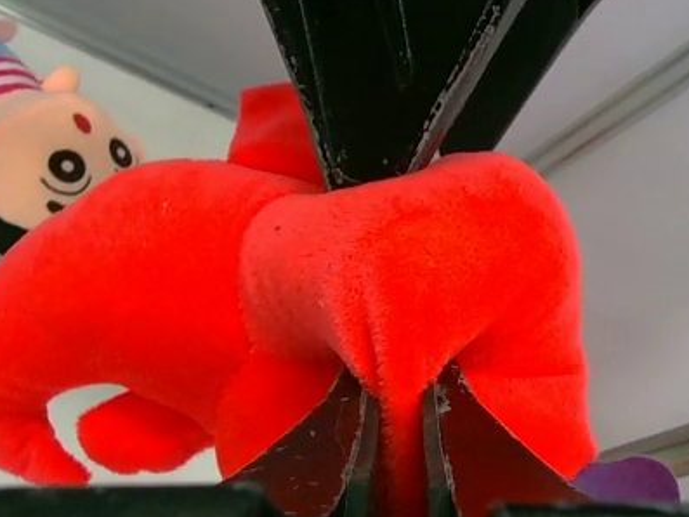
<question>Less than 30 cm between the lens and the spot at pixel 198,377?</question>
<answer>Yes.</answer>
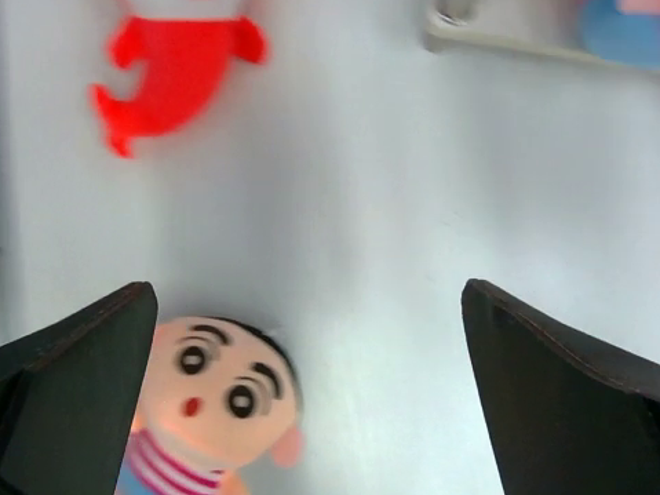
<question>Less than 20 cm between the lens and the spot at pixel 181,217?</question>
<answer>No.</answer>
